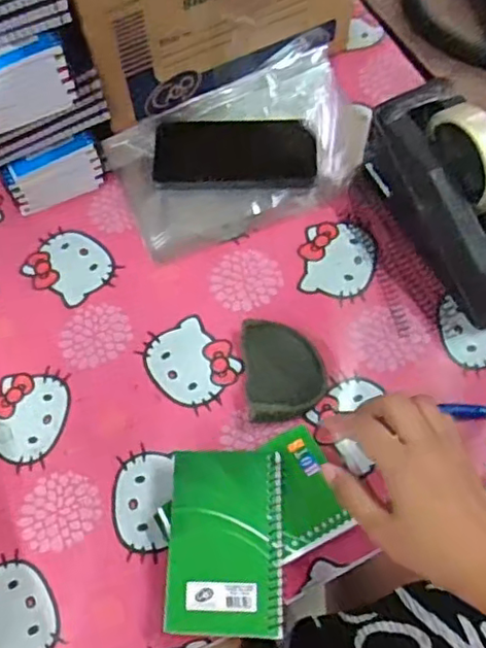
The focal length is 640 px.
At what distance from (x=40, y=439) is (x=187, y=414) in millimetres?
129

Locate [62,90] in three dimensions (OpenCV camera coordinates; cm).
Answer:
(-15.3, -19.8, 54.2)

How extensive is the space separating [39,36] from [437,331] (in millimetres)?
416

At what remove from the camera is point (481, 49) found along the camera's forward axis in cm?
115.7

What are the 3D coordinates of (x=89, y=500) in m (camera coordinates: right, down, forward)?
(-0.127, 0.145, 0.523)

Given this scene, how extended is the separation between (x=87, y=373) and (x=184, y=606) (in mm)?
220

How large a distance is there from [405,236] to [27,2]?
37.5 centimetres

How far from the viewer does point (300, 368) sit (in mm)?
541

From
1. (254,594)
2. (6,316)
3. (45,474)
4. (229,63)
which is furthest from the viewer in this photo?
(229,63)

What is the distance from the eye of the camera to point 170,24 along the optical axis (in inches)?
23.06

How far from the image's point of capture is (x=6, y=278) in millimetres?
612

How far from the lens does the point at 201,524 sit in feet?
1.583

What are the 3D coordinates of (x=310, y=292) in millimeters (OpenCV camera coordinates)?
(62, -29, 600)

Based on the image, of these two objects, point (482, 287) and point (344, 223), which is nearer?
point (482, 287)

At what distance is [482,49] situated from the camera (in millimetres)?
1154

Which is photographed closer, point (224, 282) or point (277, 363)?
point (277, 363)

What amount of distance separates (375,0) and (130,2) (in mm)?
810

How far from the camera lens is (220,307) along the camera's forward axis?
0.599m

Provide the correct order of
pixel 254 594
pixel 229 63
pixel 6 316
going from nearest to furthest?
pixel 254 594
pixel 6 316
pixel 229 63

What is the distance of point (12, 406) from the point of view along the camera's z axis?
0.562 m

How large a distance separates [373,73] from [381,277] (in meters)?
0.244

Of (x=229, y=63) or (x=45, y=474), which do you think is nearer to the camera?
(x=45, y=474)

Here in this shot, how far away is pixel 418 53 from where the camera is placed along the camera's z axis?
3.887 feet
